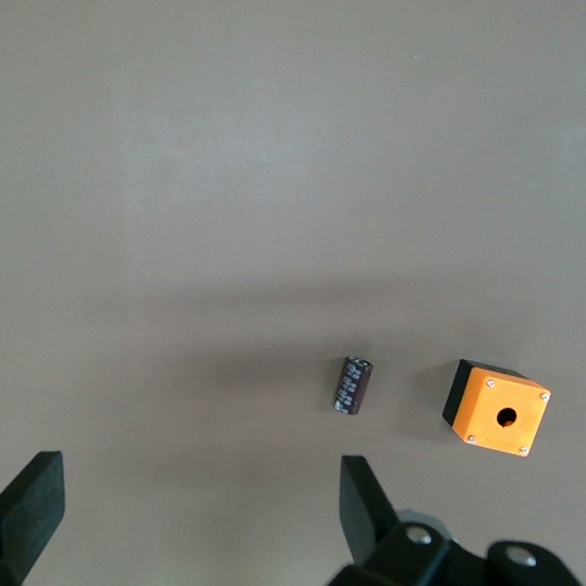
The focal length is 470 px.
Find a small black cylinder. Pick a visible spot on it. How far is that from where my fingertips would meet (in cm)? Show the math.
Where the fingertips would meet: pixel (206, 466), depth ≈ 16.4 cm
Small black cylinder: pixel (354, 385), depth ≈ 53.3 cm
Ahead = object depth - fingertip depth = 53.3 - 16.4 = 36.9 cm
Right of the fingertips ≈ 14.3 cm
Down from the fingertips ≈ 4.2 cm
Total distance = √(ahead² + right² + down²) = √(36.9² + 14.3² + 4.2²) = 39.8 cm
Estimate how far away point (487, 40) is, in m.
0.487
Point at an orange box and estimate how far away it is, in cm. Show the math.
Position in the image: (496, 409)
Opposite edges: (484, 447), (506, 372)
Span in pixels = √((506 - 484)² + (447 - 372)²) = 78 px
Actual span ≈ 8.3 cm
Distance from the camera = focal length · actual span / span in pixels = 470 · 8.3 / 78 = 50.0 cm
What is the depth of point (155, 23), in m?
0.498
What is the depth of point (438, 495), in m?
0.582
